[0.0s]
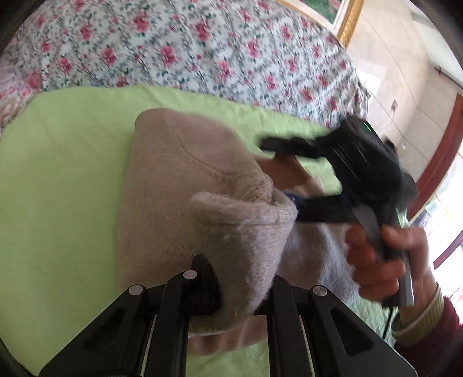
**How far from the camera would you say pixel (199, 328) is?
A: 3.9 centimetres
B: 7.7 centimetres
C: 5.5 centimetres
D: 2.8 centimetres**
B

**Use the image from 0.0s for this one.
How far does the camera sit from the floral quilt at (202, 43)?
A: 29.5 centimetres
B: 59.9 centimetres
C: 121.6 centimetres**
A

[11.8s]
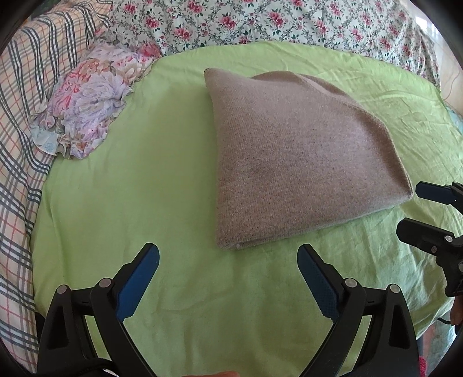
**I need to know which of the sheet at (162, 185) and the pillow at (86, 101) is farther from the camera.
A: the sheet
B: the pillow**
B

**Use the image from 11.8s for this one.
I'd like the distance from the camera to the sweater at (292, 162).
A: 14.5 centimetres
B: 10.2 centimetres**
A

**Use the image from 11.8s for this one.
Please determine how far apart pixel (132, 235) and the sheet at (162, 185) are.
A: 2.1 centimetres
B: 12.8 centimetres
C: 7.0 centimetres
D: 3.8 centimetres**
C

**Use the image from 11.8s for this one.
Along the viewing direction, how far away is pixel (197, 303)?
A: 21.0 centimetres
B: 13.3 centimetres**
B

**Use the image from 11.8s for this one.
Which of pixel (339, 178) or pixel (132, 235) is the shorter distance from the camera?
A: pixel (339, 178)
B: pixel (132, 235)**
A

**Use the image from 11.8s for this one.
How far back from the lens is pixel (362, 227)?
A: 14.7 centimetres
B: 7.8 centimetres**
A

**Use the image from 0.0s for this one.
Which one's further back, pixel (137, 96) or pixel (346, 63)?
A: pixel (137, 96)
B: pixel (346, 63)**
B

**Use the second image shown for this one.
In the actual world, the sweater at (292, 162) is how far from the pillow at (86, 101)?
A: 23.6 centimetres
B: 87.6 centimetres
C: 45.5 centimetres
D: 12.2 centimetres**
C

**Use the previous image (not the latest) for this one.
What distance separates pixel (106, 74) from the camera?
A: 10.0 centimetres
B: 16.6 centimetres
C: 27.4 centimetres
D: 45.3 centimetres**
C

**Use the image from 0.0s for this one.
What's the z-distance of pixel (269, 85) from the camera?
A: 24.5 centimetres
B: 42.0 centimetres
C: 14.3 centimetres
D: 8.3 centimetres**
B

